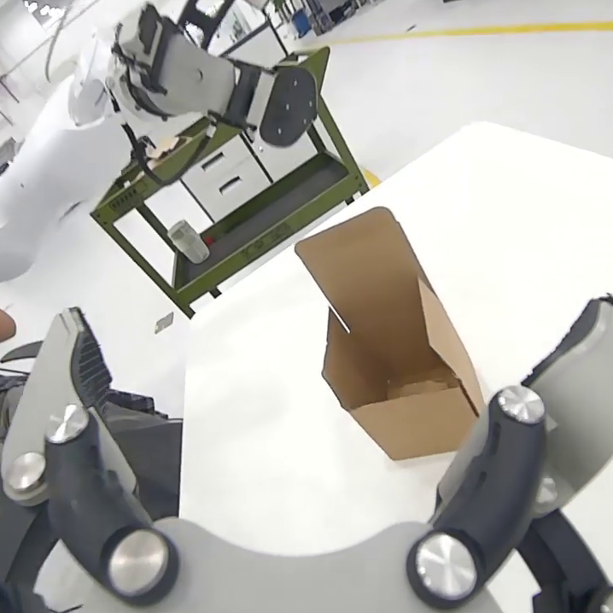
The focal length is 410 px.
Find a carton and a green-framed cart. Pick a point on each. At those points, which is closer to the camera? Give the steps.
Carton: at (397, 366), depth ≈ 37.2 cm
Green-framed cart: at (313, 197), depth ≈ 119.7 cm
Depths: 37.2 < 119.7
Closer to the camera: carton
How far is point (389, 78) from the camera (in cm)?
306.1
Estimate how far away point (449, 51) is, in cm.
278.9
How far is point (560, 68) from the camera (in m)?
1.842
